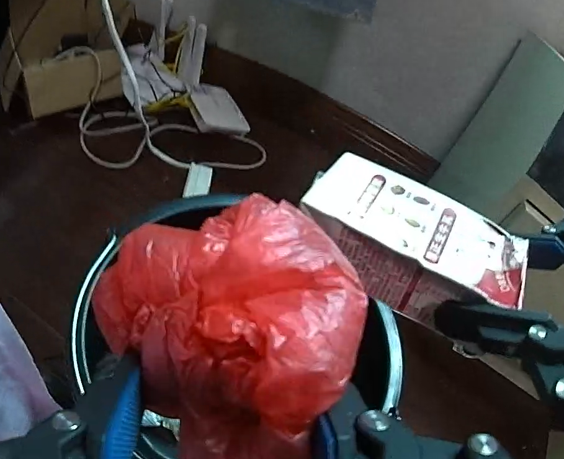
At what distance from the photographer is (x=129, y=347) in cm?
9.7

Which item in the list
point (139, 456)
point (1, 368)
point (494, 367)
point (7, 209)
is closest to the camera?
point (1, 368)

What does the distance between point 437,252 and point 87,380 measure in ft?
0.670

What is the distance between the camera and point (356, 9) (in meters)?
0.509

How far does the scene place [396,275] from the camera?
0.162 metres

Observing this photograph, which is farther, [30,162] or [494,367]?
[494,367]

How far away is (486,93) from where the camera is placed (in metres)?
0.671

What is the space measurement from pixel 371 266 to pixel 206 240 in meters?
0.091

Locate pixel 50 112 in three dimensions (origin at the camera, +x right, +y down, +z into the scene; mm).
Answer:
(-436, -236, 612)

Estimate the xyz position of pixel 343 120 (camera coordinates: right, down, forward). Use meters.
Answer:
(0.143, -0.245, 0.828)

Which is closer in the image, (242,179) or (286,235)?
(286,235)

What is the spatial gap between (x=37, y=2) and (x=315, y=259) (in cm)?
92.6

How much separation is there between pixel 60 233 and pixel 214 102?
39.9 centimetres

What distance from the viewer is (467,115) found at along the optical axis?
72.2 centimetres

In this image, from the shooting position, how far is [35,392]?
0.602 feet

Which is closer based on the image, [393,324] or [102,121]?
[393,324]

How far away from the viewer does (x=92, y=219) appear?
535 mm

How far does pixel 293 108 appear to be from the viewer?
83.9 cm

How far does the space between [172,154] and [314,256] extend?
61.7 cm

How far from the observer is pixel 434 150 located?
2.649 ft

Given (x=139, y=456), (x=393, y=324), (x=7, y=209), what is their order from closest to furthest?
1. (x=139, y=456)
2. (x=393, y=324)
3. (x=7, y=209)

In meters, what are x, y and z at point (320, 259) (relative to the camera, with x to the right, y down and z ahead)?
(0.010, 0.008, 0.100)

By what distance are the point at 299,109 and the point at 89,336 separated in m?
0.724
